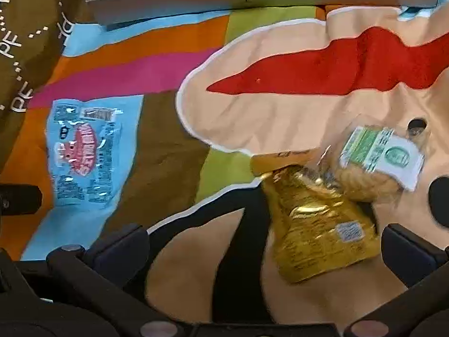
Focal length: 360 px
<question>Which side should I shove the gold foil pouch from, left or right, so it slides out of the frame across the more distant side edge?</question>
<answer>right</answer>
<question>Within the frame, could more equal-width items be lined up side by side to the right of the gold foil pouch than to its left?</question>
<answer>no</answer>
